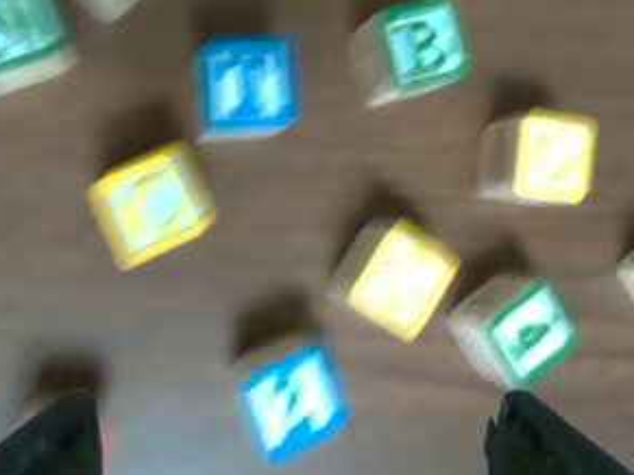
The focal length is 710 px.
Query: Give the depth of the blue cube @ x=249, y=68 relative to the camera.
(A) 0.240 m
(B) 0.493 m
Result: (A)
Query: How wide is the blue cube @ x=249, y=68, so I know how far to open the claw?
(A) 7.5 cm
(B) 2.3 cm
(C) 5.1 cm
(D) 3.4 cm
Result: (D)
